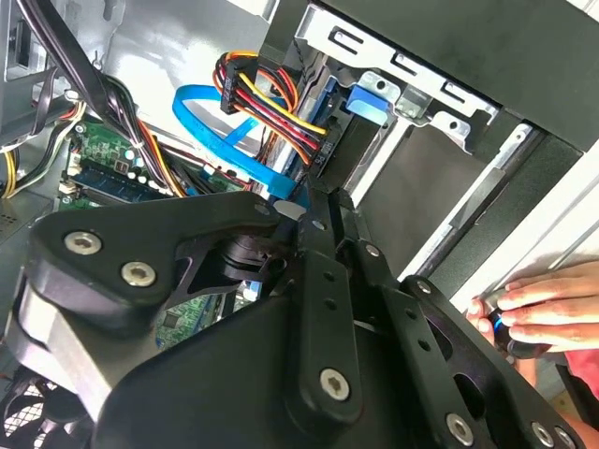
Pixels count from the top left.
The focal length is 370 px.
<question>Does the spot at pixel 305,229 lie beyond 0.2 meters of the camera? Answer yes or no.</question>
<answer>no</answer>
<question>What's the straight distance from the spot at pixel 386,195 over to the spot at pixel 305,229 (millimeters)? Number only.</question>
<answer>194</answer>
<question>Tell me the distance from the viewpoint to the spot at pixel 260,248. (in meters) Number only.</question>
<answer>0.112</answer>
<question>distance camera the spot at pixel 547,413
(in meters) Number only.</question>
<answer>0.083</answer>
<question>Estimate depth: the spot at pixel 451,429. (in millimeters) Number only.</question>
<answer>64</answer>
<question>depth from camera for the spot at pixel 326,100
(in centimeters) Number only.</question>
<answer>16.0</answer>
